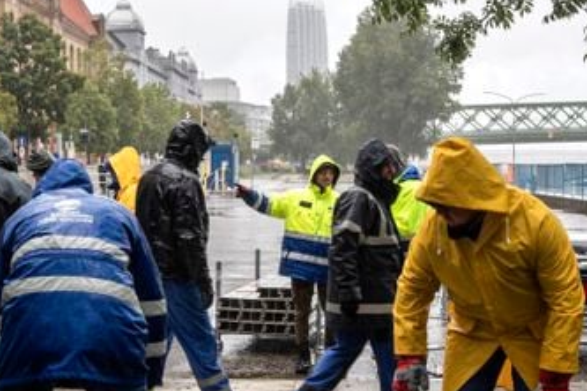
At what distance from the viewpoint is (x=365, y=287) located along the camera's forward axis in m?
6.69

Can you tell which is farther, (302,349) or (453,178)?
(302,349)

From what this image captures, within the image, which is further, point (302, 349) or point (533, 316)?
point (302, 349)

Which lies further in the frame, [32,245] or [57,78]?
[57,78]

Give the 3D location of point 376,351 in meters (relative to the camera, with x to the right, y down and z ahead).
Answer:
(0.55, 1.04, 6.81)

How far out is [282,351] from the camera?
9757 millimetres

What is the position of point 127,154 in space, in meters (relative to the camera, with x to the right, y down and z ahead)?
(-1.31, -0.32, 8.08)

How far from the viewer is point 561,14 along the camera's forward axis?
22.5 feet

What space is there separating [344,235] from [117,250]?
3.06 m

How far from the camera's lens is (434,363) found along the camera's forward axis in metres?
9.14

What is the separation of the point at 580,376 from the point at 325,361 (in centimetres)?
295

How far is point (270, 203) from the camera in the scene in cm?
865

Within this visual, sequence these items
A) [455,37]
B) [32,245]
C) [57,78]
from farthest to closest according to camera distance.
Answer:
[57,78], [455,37], [32,245]

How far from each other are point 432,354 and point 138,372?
6.21 meters

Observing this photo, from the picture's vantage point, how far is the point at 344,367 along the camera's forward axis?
652cm

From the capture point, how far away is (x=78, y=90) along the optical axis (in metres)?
51.9

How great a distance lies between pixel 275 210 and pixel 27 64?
44708mm

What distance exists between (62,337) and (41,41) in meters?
48.9

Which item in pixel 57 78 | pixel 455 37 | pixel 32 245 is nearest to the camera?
pixel 32 245

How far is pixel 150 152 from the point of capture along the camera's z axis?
3085 inches

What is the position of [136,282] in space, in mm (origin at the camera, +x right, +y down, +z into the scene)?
(-611, 340, 3972)

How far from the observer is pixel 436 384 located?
8251 millimetres

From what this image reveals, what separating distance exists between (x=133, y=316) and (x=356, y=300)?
9.94 feet
